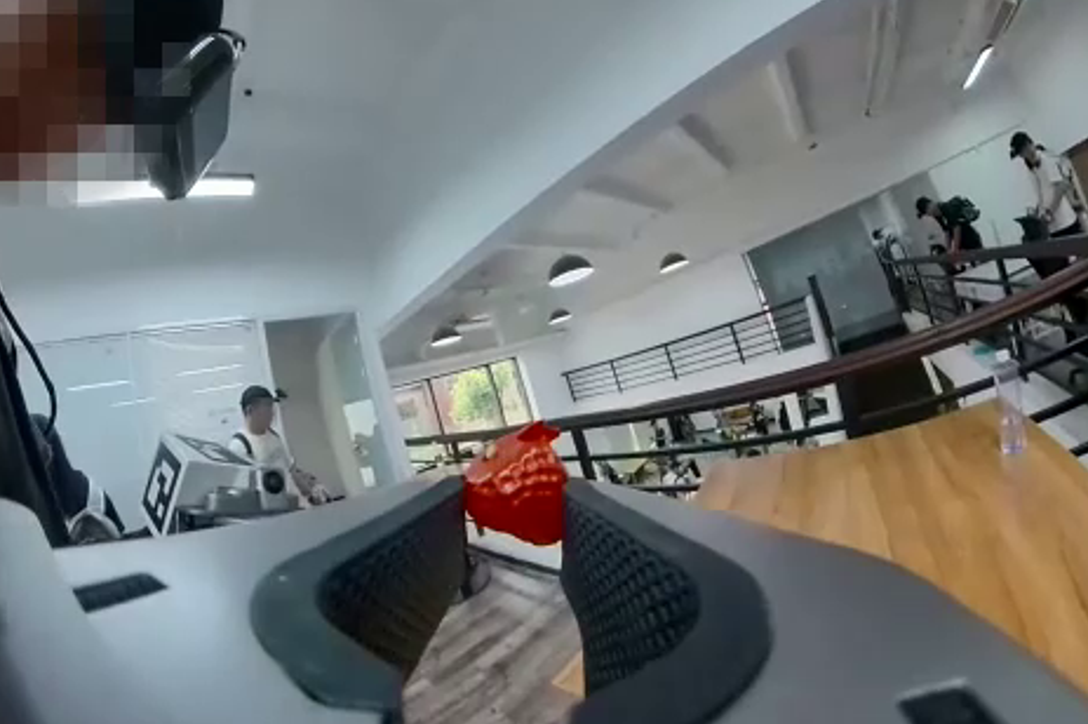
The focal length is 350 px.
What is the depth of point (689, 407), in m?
0.935
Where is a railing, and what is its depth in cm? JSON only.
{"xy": [823, 379], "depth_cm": 66.6}
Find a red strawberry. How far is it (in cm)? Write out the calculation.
Position in the image: (518, 485)
Edges: (511, 534), (519, 431)
Apparent size = sqrt((519 - 511)**2 + (534 - 431)**2) = 103 px
Physical size ~ 3.2 cm
Distance = focal length * physical size / apparent size = 350 * 3.2 / 103 = 10.9 cm
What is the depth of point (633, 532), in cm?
7.1
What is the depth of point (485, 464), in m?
0.107
